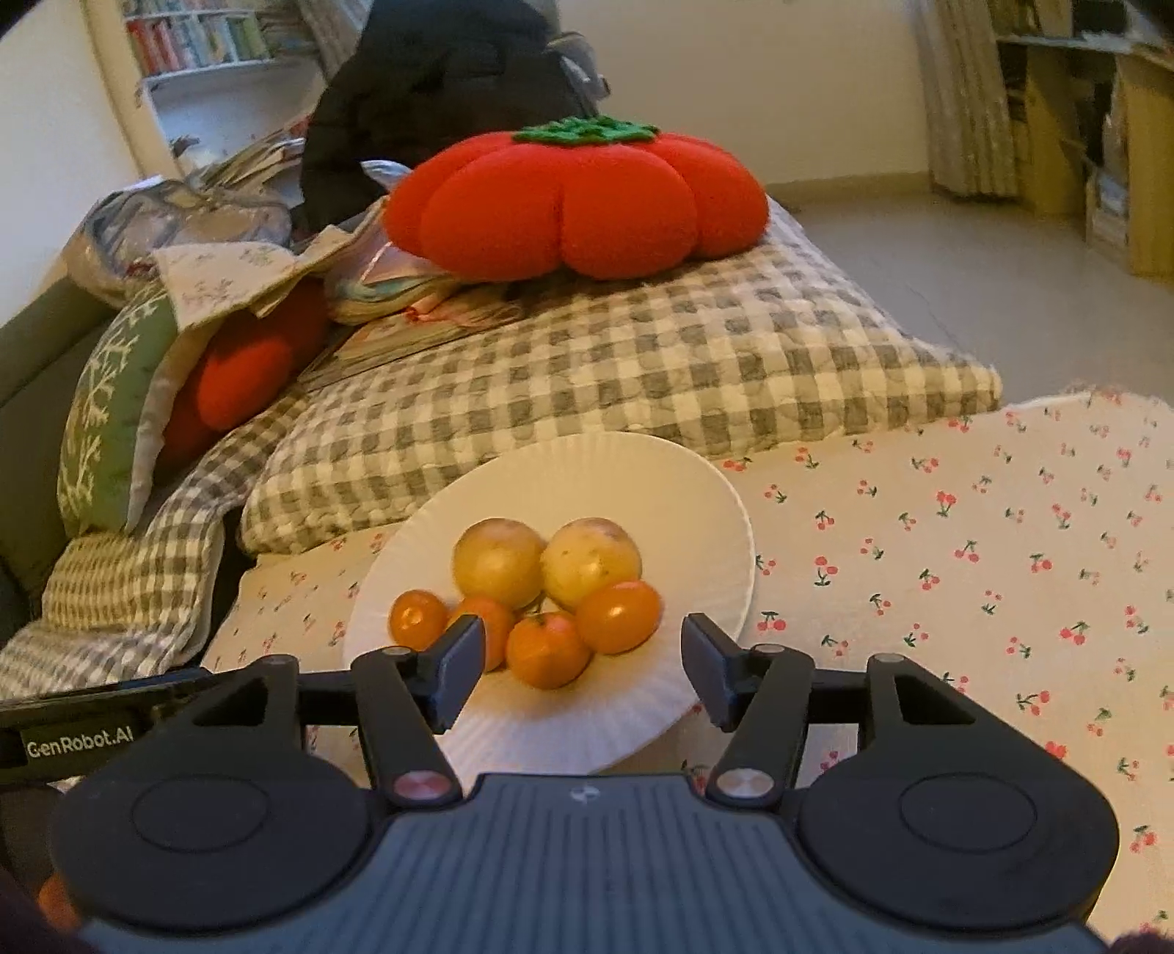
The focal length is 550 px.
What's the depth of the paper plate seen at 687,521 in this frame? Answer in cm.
I'd say 26.7 centimetres.
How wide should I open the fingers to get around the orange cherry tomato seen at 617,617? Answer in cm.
3.9 centimetres wide.
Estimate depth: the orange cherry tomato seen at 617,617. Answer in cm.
Roughly 22.9 centimetres from the viewpoint.
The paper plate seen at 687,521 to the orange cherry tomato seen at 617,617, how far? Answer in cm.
Best guess: 6.6 centimetres.
